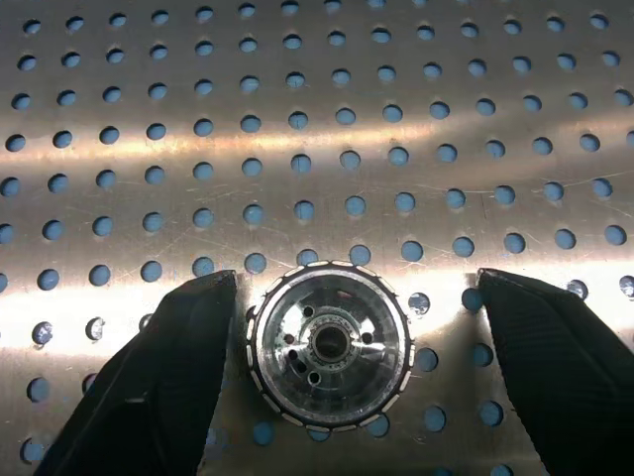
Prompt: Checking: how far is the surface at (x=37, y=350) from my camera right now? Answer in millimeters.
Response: Approximately 115 mm.

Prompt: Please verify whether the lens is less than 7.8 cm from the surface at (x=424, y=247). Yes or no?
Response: No.

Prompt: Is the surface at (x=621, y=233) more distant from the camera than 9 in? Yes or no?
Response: No.

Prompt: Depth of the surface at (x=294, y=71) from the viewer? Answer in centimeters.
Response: Approximately 14.6 cm.

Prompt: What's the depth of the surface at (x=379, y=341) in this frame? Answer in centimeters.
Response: Approximately 9.7 cm.

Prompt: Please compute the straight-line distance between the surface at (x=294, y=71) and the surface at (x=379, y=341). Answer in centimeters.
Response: Approximately 10.4 cm.

